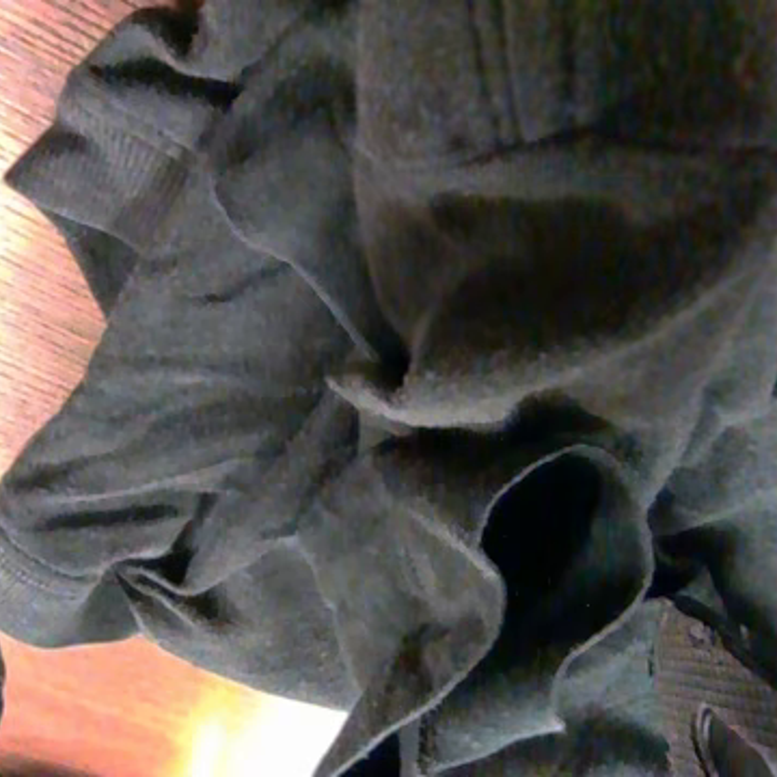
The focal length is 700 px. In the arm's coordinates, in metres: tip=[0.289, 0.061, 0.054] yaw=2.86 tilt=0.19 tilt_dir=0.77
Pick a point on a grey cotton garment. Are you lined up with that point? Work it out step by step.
Grey cotton garment: at (611, 180)
Going straight down, the gripper lands at: (353, 416)
Offset right in the image ≈ 0.034 m
Offset up in the image ≈ 0.052 m
Image right, in the arm's axes = (cos(yaw), sin(yaw)) = (cos(2.86), sin(2.86)) = (-0.961, 0.278)
Image up, in the arm's axes = (-sin(yaw), cos(yaw)) = (-0.278, -0.961)
Move = offset right · image right + offset up · image up = 0.034 · (-0.961, 0.278) + 0.052 · (-0.278, -0.961) = (-0.047, -0.041) m
New position = tip + move = (0.289, 0.061) + (-0.047, -0.041) = (0.242, 0.020) m
Distance to move = √((-0.047)² + (-0.041)²) = 0.062 m
Lined up (within 0.02 m)? 0.062 ≥ 0.02, so no
